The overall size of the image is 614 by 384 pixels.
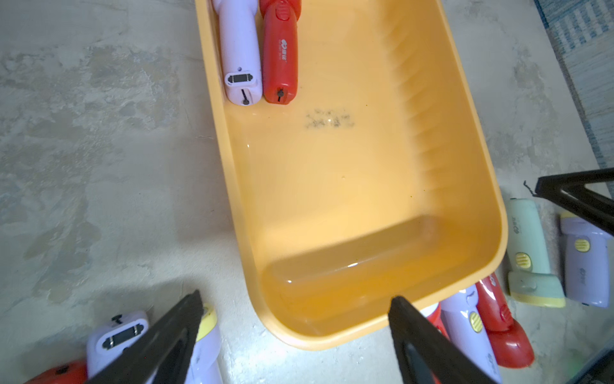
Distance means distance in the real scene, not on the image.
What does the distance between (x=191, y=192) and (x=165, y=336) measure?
0.143m

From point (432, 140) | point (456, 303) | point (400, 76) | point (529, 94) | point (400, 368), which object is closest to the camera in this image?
point (400, 368)

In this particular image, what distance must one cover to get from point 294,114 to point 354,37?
13.6 centimetres

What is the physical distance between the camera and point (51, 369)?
0.145 meters

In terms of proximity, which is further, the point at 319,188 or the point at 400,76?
the point at 400,76

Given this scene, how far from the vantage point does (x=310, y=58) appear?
25.1cm

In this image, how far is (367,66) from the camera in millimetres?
272

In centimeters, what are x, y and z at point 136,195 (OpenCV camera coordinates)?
(-14.0, 0.7, 18.5)

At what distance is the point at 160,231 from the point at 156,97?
11.8cm

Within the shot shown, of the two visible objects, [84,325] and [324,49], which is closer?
[84,325]

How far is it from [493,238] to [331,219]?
0.152 m

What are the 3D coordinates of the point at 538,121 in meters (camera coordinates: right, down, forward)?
(0.395, -0.100, 0.352)

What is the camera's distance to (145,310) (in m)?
0.173

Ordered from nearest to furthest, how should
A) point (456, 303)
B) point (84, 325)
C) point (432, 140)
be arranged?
point (84, 325)
point (456, 303)
point (432, 140)

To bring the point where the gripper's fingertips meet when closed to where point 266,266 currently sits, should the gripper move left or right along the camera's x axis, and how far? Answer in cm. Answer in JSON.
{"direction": "left", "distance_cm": 3.0}

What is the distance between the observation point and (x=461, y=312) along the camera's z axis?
21.2 centimetres

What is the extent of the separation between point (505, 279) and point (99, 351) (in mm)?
422

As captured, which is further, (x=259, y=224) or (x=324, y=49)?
(x=324, y=49)

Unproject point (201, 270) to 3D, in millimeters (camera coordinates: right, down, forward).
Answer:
(-85, 69, 188)

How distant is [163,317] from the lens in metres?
0.077

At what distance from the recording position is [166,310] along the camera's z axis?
0.176 m

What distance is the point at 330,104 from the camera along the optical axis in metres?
0.248

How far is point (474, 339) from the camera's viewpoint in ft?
0.692

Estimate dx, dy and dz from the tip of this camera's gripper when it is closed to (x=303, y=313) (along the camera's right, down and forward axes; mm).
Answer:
(4, 42, 73)

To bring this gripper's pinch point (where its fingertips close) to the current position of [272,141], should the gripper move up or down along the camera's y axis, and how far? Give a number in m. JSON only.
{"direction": "up", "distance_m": 0.095}

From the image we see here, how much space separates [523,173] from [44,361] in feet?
1.841

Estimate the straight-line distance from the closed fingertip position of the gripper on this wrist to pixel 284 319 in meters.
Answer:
0.056
